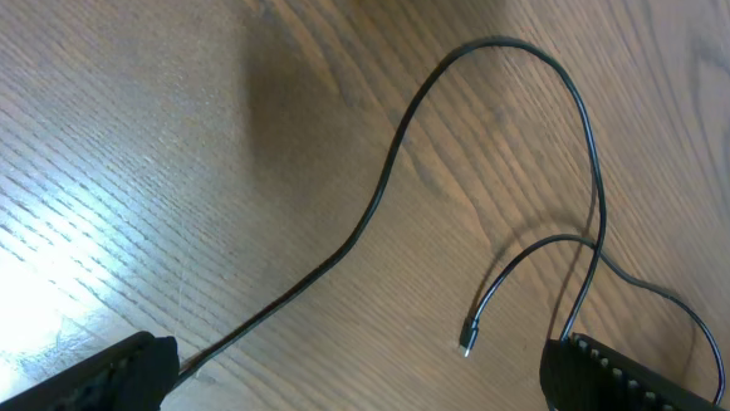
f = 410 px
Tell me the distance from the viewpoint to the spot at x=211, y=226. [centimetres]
The depth is 23.2cm.
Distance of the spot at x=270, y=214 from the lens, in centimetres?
The depth is 24.2cm.
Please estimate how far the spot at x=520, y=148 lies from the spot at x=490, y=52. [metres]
0.072m or so.
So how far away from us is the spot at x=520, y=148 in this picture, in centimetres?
Approximately 29.9cm.
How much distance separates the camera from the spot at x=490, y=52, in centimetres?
The camera is 27.5cm from the spot at x=490, y=52.
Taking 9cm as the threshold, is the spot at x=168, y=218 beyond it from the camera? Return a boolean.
True
